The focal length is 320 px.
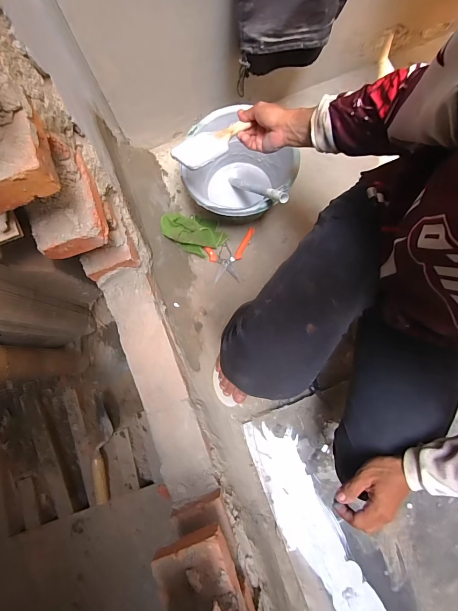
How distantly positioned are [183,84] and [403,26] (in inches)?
25.18

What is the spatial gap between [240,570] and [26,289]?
651 millimetres

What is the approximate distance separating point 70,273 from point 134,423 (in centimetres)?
42.7

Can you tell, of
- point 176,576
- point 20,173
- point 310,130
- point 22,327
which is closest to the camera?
point 20,173

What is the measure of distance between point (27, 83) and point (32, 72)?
0.078 ft

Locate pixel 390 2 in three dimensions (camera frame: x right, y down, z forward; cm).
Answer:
(40.5, -75.8, 79.1)

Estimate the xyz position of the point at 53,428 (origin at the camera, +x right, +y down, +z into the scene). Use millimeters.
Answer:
(-486, 341, 873)

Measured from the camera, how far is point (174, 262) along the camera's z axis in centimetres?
82.6

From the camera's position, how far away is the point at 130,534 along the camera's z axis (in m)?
0.793

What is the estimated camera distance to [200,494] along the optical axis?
1.944 ft

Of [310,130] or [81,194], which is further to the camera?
[310,130]

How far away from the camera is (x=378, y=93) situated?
0.425m

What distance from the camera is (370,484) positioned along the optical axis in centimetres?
47.8

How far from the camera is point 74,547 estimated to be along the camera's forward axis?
79.5cm

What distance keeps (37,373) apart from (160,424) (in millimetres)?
304

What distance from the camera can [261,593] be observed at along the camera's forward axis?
0.526 metres

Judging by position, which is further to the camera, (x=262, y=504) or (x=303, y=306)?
(x=262, y=504)

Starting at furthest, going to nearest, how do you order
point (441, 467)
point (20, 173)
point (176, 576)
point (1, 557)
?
point (1, 557)
point (441, 467)
point (176, 576)
point (20, 173)

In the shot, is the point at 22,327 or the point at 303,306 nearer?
the point at 303,306

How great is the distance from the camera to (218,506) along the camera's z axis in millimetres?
552

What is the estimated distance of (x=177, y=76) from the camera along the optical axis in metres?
0.763

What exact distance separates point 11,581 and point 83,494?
0.247 metres

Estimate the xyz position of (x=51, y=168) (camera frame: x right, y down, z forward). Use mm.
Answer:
(-203, -157, 362)
